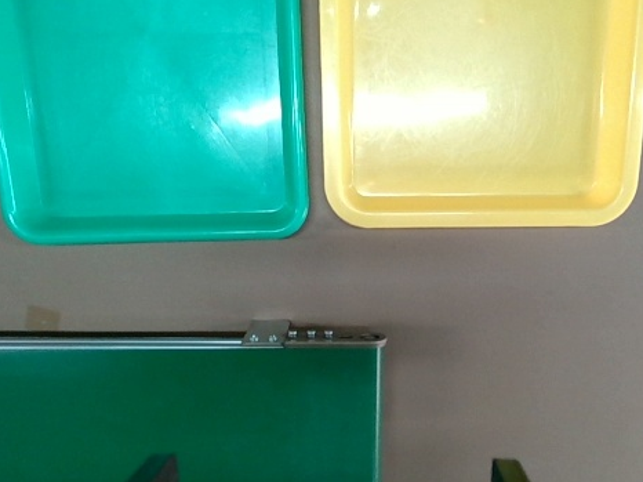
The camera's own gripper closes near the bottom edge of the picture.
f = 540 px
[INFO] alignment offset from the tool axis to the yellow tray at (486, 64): right: 10.9 centimetres, up: 20.6 centimetres
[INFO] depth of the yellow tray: 45.2 centimetres
